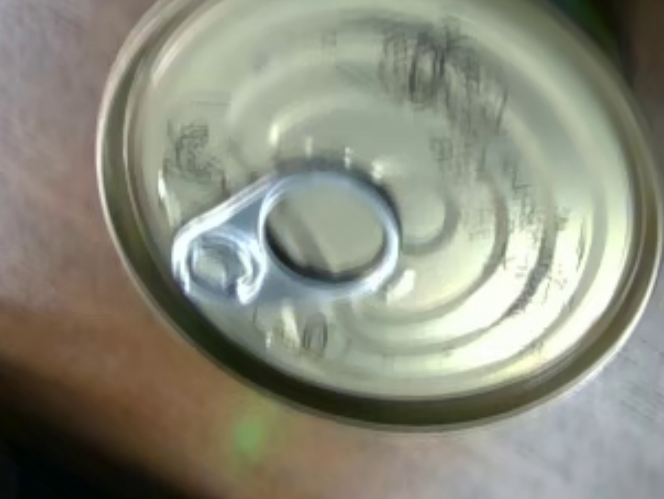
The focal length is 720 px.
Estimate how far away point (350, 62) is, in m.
0.081
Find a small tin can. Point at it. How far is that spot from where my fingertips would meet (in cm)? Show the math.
Where the fingertips would meet: at (401, 469), depth ≈ 9.5 cm
Small tin can: at (379, 185), depth ≈ 9.1 cm
Forward = object depth - fingertip depth = 9.1 - 9.5 = -0.4 cm
Right of the fingertips ≈ -0.3 cm
Down from the fingertips ≈ -3.8 cm
Total distance = √(forward² + right² + down²) = √((-0.4)² + (-0.3)² + (-3.8)²) = 3.8 cm
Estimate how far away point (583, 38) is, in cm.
7.7
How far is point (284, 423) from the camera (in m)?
0.171
